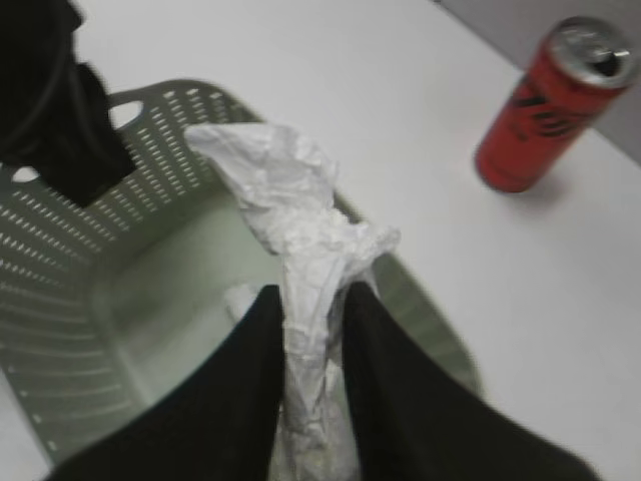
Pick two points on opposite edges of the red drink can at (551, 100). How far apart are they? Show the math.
Actual size ≈ 5.4 cm
Opposite edges: (525, 74), (583, 132)
Size in the image = √((583 - 525)² + (132 - 74)²) = 82 px
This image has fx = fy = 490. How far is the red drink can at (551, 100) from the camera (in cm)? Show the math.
Depth = focal length · actual size / size in the image = 490 · 5.4 / 82 = 32.3 cm
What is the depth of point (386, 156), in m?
0.414
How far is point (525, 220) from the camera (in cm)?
39.4
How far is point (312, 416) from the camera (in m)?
0.110
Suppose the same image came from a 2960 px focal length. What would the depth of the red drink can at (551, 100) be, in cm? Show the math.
Depth = focal length · actual size / size in the image = 2960 · 5.4 / 82 = 194.9 cm
